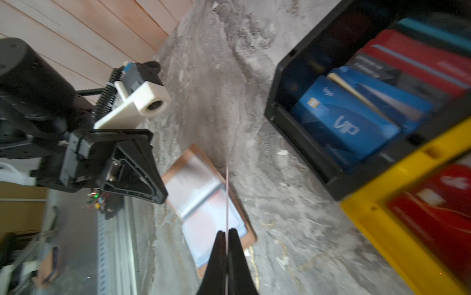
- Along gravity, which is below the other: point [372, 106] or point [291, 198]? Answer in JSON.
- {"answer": "point [291, 198]"}
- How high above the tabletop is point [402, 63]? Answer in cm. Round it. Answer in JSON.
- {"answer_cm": 2}
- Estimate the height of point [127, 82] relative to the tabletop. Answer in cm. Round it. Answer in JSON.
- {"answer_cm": 15}
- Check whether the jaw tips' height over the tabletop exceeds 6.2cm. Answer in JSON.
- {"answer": true}
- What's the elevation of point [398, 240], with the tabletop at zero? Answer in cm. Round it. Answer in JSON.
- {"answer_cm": 4}
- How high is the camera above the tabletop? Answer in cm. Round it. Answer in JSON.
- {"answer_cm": 22}
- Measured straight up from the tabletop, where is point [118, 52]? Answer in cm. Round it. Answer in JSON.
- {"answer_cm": 5}
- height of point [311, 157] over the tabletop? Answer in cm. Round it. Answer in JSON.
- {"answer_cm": 4}
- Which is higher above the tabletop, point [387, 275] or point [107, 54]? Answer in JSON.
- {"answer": "point [107, 54]"}
